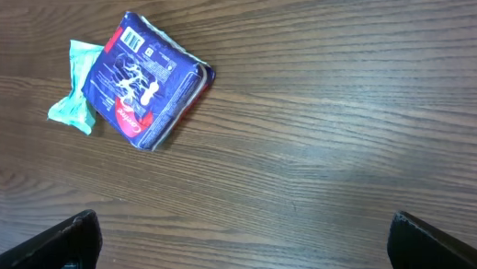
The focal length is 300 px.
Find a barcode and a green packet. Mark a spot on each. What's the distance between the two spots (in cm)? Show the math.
Barcode: at (133, 40), depth ≈ 35.2 cm
Green packet: at (73, 112), depth ≈ 41.4 cm
Offset in the image plane ≈ 13.6 cm
Depth offset = 41.4 - 35.2 = 6.2 cm
Distance = √(offset in the image plane² + depth offset²) = √(13.6² + 6.2²) = 14.9 cm
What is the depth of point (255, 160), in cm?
35.1
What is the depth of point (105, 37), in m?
0.450
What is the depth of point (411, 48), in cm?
30.4
